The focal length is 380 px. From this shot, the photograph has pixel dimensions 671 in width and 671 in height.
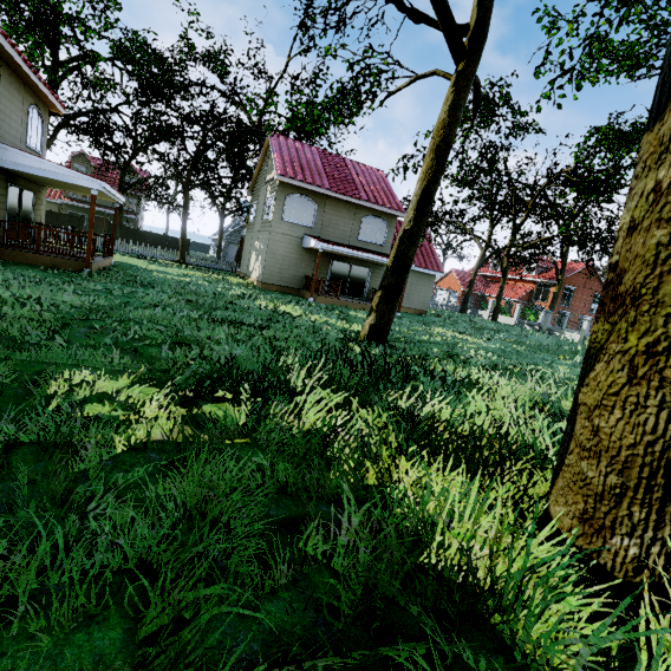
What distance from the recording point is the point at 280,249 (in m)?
22.2

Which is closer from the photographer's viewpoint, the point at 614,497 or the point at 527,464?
the point at 614,497

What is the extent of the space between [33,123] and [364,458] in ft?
62.4

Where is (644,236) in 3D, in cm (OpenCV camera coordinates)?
(197, -63, 244)

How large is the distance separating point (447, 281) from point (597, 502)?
55.9 meters

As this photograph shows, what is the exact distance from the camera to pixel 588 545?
2.69 meters

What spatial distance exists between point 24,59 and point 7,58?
2.67 ft

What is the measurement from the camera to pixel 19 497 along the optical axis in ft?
7.92

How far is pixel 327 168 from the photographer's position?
23.6 m

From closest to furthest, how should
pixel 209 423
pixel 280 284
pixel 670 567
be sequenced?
pixel 670 567 < pixel 209 423 < pixel 280 284

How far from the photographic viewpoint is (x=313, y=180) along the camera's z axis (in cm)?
2205

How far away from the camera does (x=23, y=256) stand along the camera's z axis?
41.0ft

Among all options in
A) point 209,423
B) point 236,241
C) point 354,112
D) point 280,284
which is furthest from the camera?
point 236,241

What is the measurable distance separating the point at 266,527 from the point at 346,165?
26.2 m

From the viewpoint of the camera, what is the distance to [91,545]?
206 centimetres

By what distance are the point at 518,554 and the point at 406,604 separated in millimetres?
779

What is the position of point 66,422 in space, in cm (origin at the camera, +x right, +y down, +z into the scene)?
(-228, 73, 317)

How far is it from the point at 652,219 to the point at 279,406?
369cm

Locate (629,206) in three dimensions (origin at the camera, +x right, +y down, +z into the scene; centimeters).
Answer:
(198, -88, 259)

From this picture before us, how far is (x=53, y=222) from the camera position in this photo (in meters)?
39.8

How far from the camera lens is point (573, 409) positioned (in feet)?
9.55

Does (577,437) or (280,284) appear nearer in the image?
(577,437)
